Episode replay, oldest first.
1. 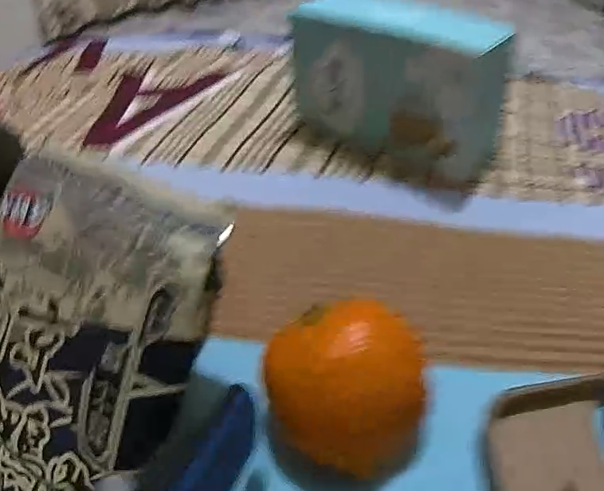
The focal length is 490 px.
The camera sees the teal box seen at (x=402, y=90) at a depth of 8 inches.
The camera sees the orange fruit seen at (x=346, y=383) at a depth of 5 inches.
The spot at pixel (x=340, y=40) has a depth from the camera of 9 inches.
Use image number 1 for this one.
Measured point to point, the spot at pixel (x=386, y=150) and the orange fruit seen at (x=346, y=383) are 6 inches apart.
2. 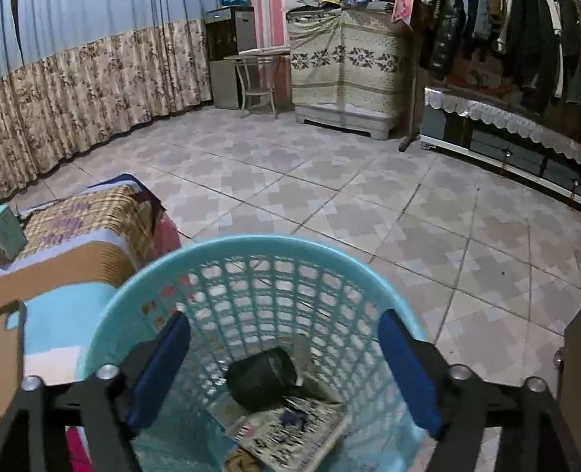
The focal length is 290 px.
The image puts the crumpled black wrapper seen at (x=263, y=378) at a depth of 12 inches.
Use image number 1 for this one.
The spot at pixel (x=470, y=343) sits 6 inches from the camera.
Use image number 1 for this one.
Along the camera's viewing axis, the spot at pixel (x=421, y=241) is 8 inches out.
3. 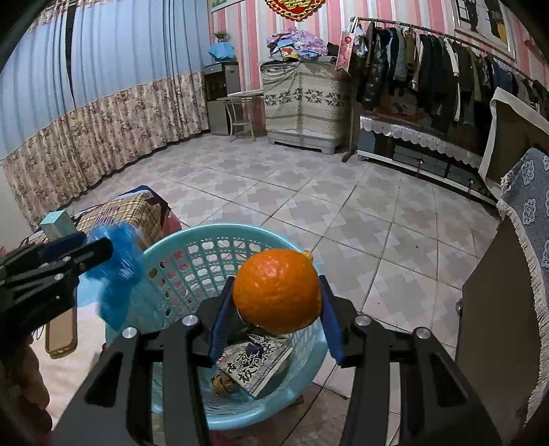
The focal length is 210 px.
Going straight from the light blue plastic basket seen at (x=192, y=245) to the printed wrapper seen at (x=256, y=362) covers 8 inches.
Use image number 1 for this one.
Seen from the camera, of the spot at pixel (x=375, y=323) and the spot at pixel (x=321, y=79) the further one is the spot at pixel (x=321, y=79).
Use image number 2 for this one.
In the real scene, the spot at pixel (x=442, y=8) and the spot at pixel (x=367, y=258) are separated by 55 inches, point to point.
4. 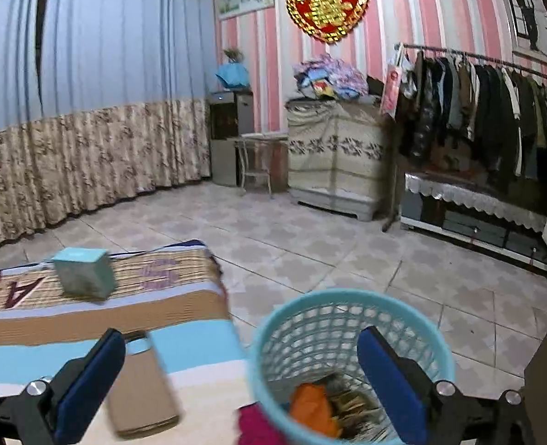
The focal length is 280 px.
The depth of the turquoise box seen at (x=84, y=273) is 15 inches.
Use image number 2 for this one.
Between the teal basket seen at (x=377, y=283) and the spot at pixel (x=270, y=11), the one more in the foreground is the teal basket seen at (x=377, y=283).
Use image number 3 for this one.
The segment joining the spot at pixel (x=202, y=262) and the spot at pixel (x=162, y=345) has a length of 10 inches.
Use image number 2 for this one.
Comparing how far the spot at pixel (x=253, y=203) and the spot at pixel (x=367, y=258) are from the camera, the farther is the spot at pixel (x=253, y=203).
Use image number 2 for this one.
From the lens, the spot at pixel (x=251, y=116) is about 92 inches away.
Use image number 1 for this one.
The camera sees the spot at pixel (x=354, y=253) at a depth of 8 inches.
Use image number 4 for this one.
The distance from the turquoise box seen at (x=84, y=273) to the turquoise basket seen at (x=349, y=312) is 17 inches.
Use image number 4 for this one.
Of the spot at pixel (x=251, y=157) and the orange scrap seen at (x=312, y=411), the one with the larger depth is the spot at pixel (x=251, y=157).
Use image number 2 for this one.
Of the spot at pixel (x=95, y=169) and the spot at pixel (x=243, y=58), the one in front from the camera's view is the spot at pixel (x=95, y=169).
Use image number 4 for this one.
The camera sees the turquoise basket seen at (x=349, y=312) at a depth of 16 inches.
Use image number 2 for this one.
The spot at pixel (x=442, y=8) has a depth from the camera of 42 inches.
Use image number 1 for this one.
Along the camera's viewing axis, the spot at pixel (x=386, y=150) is 9 inches out.
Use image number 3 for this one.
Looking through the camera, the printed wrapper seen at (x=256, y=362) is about 11 inches away.
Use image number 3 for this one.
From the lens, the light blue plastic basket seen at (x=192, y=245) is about 11 inches away.
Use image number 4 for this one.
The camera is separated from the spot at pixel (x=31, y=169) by 64 inches.
